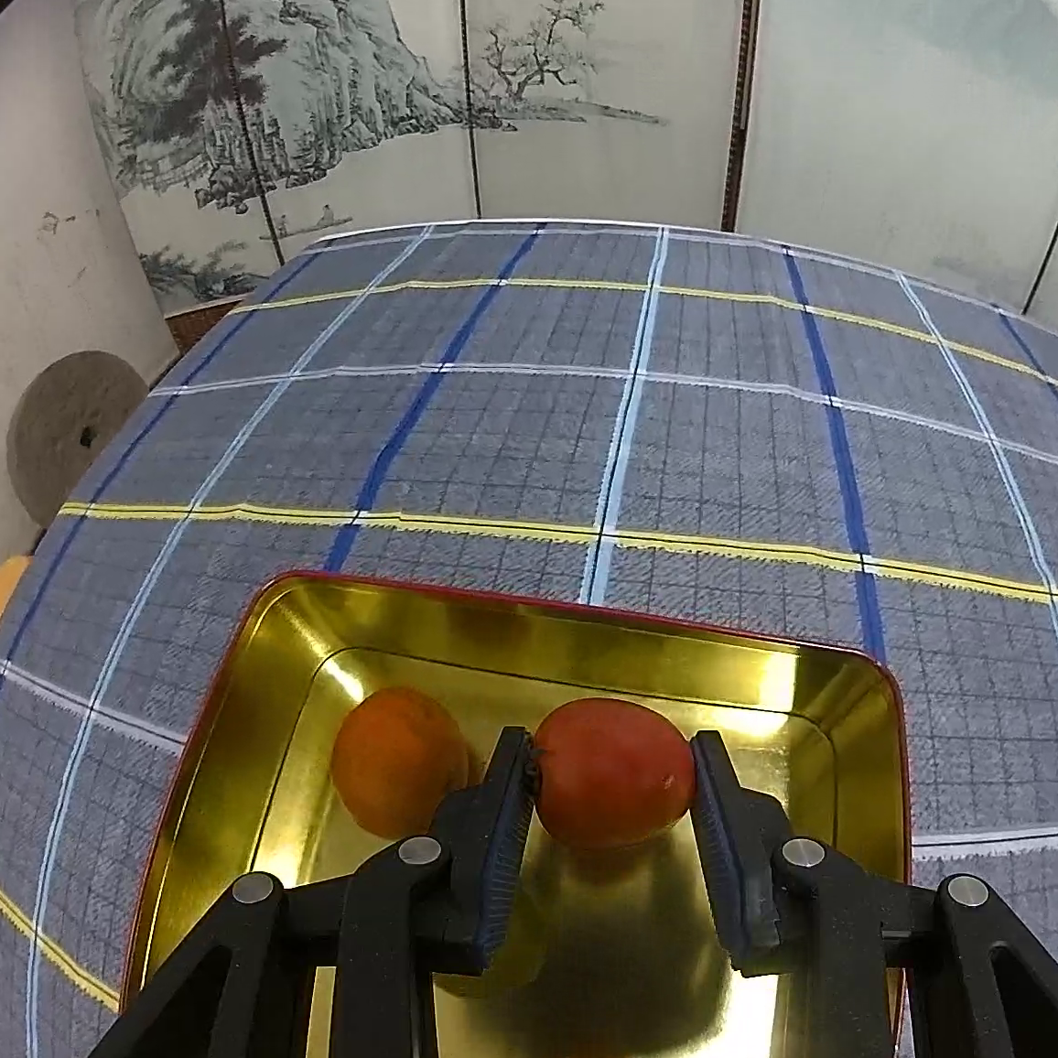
estimated width of the small red tomato-like fruit at (x=618, y=777): 2.9 centimetres.
deeper object, the small red tomato-like fruit at (x=618, y=777) vs the orange at (x=400, y=756): The orange.
direct distance the orange at (x=400, y=756)–the small red tomato-like fruit at (x=618, y=777): 6.1 centimetres.
